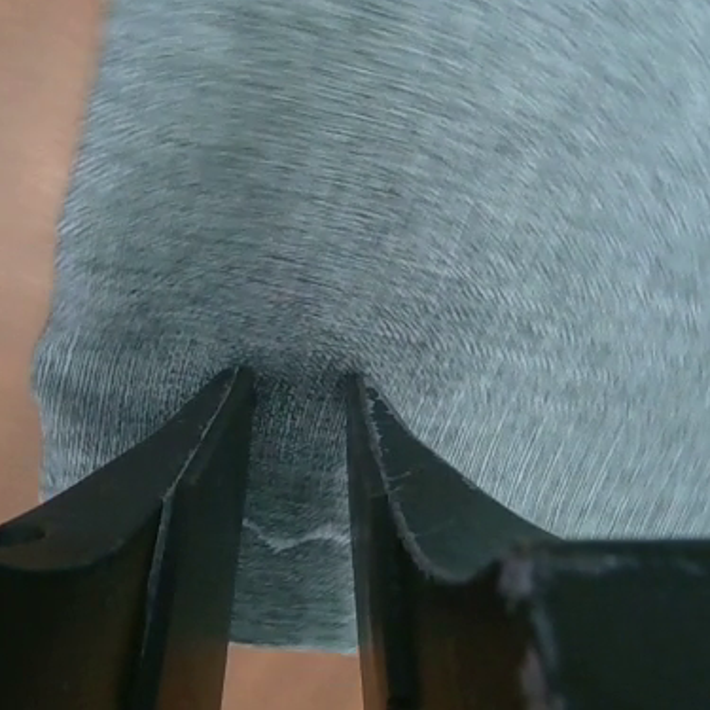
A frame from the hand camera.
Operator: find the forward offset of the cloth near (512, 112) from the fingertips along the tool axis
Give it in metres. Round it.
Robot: 0.03
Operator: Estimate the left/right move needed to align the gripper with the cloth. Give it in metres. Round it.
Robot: 0.04 right
